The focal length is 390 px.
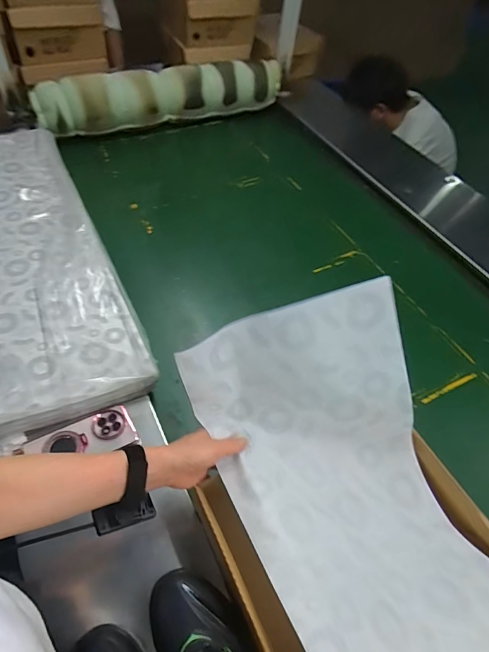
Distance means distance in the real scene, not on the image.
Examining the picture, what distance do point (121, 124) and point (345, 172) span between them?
0.687 metres

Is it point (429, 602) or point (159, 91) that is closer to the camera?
point (429, 602)

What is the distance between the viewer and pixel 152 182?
110.3 centimetres

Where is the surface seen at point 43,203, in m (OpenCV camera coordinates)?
(-0.466, -0.275, 0.909)

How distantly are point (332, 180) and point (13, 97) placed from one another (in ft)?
3.072

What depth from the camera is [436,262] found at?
985 mm

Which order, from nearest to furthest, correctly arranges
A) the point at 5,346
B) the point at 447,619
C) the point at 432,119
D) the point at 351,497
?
the point at 447,619
the point at 351,497
the point at 5,346
the point at 432,119

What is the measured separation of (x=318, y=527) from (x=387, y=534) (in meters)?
0.095

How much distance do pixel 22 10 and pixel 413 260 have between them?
1.222 m

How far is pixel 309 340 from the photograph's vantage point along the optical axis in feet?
1.563

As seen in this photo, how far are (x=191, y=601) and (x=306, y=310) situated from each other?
360 mm

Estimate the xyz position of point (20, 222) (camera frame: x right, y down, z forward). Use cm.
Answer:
(-49.6, -22.3, 86.2)

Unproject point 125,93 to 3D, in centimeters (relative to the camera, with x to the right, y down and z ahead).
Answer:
(-35.8, -67.3, 122.3)

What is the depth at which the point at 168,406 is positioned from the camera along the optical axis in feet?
2.164

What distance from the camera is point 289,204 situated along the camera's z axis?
115.2 centimetres

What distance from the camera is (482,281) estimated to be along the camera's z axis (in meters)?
0.922

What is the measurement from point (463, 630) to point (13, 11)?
1.598m

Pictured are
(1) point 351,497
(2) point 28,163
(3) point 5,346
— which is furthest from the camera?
(2) point 28,163

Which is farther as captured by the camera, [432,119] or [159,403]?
[432,119]

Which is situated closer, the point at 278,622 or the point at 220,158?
the point at 278,622

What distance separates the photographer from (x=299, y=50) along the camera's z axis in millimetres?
1582

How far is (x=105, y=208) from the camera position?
1092 millimetres

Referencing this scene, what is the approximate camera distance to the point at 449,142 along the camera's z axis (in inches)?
65.49
